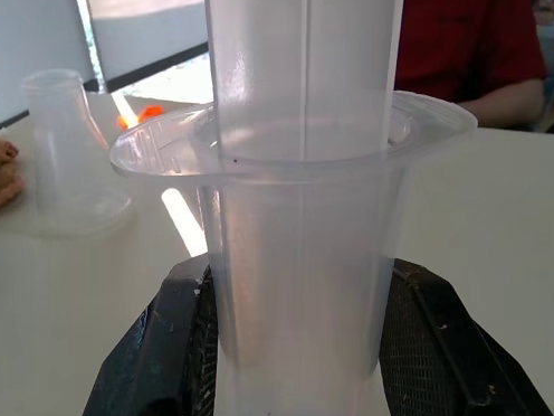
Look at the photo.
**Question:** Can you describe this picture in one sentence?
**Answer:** A black gripper holds a translucent, wide-rimmed plastic piece with another clear plastic piece rising out of it, above a pale table with a similar clear item on the left and a person in red in the background.

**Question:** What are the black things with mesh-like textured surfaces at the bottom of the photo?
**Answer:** They are the fingers of the gripper holding the clear plastic piece.

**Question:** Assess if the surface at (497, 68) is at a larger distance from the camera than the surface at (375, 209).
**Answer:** yes

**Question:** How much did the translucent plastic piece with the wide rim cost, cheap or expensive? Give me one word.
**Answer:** Unknown

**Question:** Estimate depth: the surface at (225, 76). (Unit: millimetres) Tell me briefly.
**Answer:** Depth: 70 mm.

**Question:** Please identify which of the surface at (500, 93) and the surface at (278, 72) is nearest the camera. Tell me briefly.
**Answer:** Closer: the surface at (278, 72)

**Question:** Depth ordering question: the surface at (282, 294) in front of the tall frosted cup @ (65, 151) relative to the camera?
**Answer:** yes

